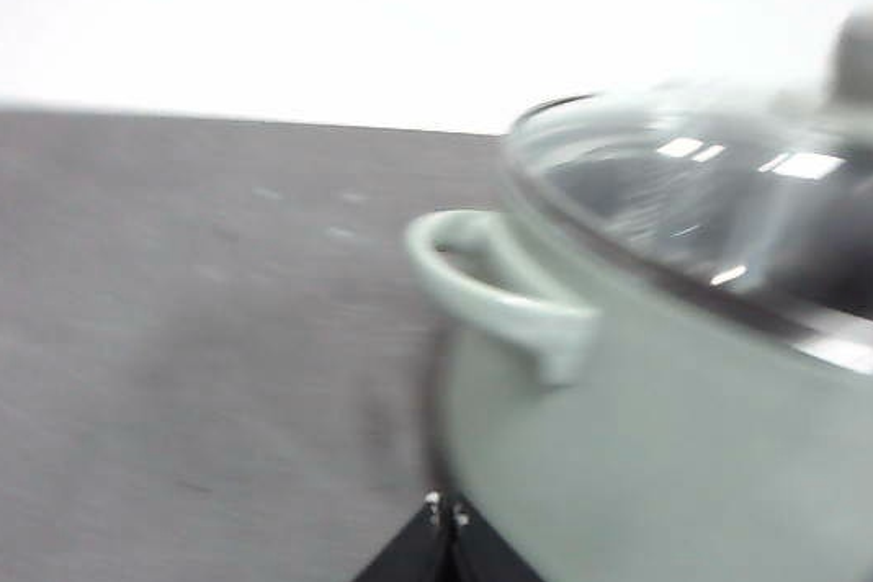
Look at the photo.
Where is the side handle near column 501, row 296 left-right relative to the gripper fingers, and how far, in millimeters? From here, 15 millimeters right.
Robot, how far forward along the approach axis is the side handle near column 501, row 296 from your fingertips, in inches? Still 3.3 inches.
